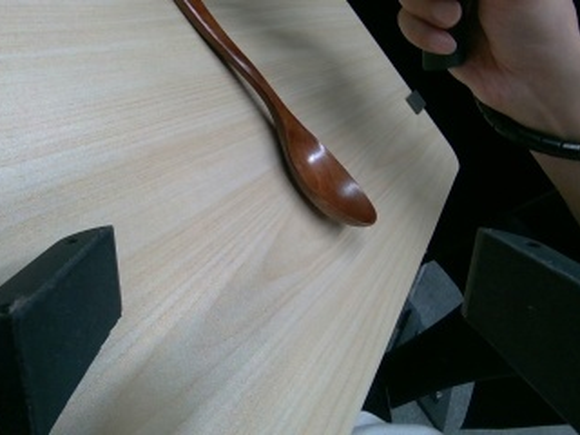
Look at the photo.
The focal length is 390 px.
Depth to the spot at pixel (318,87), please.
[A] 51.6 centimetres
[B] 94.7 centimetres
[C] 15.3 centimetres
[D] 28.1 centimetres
D
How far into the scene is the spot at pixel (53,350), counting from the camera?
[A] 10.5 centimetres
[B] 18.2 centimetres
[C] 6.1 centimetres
C
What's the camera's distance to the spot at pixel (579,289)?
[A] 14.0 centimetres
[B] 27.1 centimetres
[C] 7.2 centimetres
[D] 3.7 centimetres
C
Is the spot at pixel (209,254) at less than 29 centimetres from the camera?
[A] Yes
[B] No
A
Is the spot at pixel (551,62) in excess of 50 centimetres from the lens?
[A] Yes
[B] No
B
